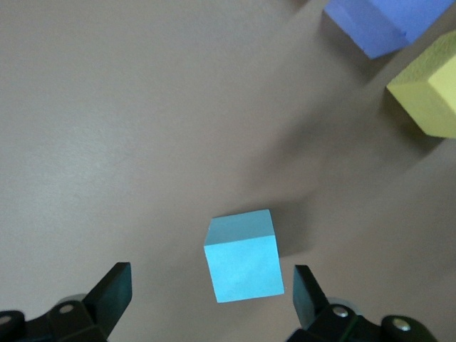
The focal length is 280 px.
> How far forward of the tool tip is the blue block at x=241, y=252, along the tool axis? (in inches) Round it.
about 3 inches
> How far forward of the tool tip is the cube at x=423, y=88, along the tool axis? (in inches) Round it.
about 2 inches
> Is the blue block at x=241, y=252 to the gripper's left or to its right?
right
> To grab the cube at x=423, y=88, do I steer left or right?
right
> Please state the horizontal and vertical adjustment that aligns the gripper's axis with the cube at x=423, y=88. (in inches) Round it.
right: 6 inches; up: 5 inches
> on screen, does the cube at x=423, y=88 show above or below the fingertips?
above
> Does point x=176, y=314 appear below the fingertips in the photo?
yes
